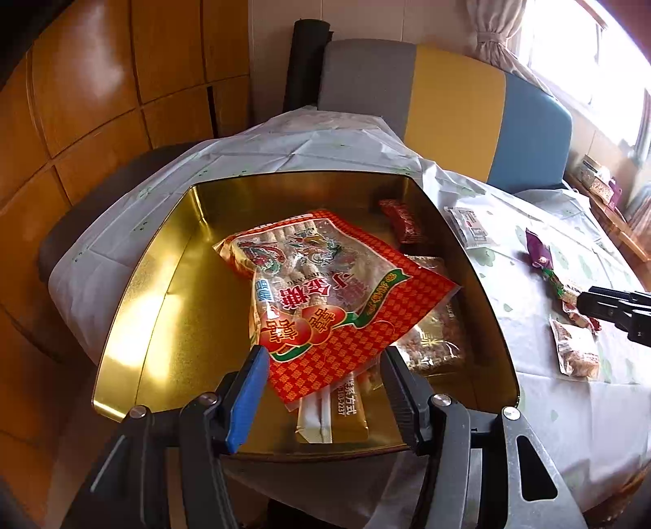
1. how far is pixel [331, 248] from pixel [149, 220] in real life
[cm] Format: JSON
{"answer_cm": 29.3}
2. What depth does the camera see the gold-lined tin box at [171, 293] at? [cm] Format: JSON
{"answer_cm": 21.6}
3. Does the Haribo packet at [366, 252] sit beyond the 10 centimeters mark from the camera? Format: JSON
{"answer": null}
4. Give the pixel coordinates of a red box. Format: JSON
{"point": null}
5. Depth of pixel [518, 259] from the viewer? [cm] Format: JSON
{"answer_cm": 26.3}
